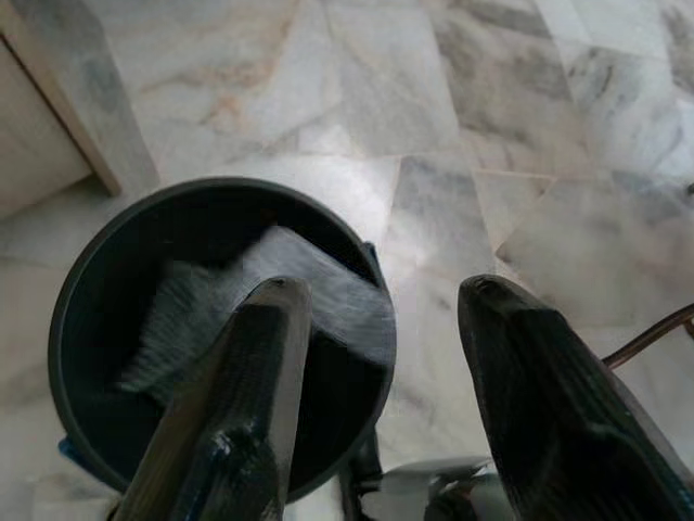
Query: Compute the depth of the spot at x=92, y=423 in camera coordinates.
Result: Approximately 343 mm
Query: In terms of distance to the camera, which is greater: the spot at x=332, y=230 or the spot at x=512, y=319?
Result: The spot at x=332, y=230
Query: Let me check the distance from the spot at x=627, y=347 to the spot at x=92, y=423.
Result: Approximately 784 mm
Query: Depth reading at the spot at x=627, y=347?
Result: Approximately 744 mm
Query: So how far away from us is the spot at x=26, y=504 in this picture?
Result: Approximately 524 mm
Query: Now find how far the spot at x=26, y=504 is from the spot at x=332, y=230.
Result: Approximately 500 mm
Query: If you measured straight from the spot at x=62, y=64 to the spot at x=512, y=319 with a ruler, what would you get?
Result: Approximately 810 mm
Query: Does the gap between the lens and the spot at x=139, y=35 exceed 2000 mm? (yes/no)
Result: No
